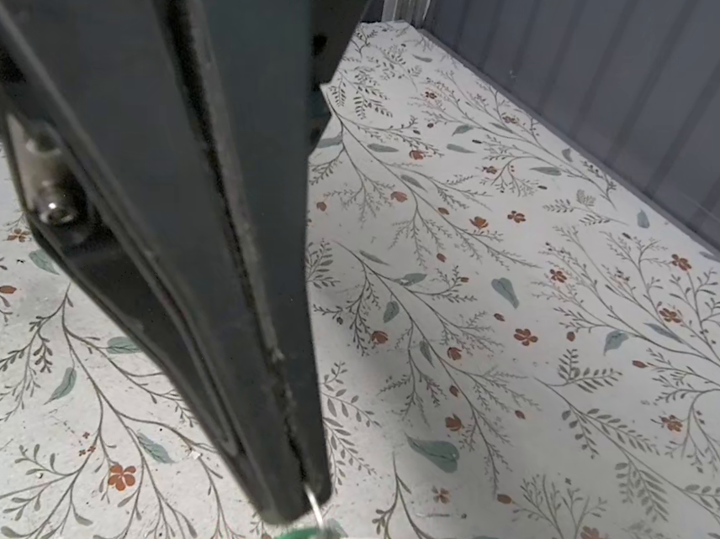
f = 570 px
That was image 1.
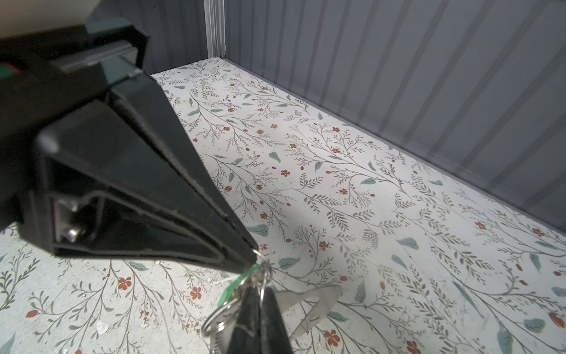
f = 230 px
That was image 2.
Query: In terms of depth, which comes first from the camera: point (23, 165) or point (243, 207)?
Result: point (23, 165)
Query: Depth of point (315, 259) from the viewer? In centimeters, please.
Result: 32.5
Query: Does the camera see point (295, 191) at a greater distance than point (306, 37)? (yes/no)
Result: No
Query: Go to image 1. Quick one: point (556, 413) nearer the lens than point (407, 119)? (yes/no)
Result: Yes
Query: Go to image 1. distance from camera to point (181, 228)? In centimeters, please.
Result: 7.7
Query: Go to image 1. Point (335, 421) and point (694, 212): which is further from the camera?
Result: point (694, 212)
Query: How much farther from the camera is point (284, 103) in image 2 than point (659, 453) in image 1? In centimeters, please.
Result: 23.8
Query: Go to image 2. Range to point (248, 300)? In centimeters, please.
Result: 8.3
